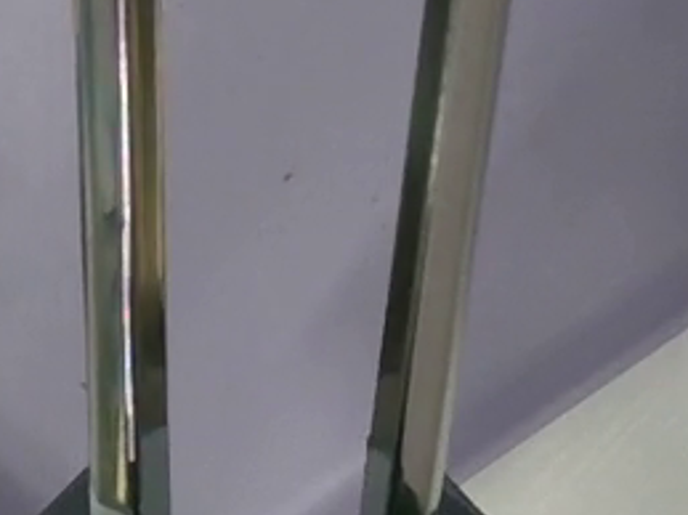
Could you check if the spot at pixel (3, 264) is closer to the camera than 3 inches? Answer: No.
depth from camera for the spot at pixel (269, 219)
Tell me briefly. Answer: I'd say 7.1 inches.
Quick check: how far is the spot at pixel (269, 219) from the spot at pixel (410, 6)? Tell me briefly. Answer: 1.5 inches or so.
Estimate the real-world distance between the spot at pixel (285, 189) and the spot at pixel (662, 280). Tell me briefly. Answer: Close to 2.4 inches.
